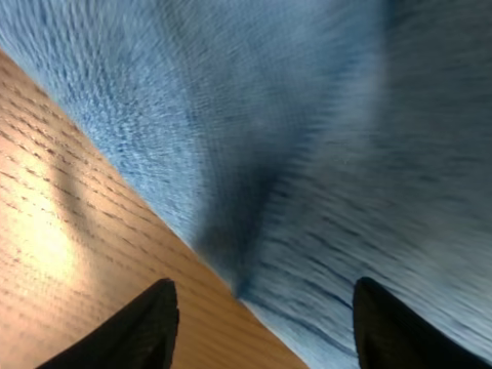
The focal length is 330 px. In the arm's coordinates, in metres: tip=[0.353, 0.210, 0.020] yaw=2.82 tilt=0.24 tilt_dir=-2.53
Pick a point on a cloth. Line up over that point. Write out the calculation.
Cloth: at (343, 136)
Where the gripper would land: (249, 260)
Gap right in the picture: about 0.032 m
Gap up in the picture: about 0.046 m
Picture right, in the arm's axes = (cos(yaw), sin(yaw)) = (cos(2.82), sin(2.82)) = (-0.949, 0.316)
Picture up, in the arm's axes = (-sin(yaw), cos(yaw)) = (-0.316, -0.949)
Move = gap right * picture right + gap up * picture up = 0.032 * (-0.949, 0.316) + 0.046 * (-0.316, -0.949) = (-0.045, -0.034) m
Goal = tip + move = (0.353, 0.210) + (-0.045, -0.034) = (0.308, 0.176) m
Length of the move = sqrt((-0.045)^2 + (-0.034)^2) = 0.056 m
Already lined up (within 0.02 m)? 0.056 >= 0.02, so no
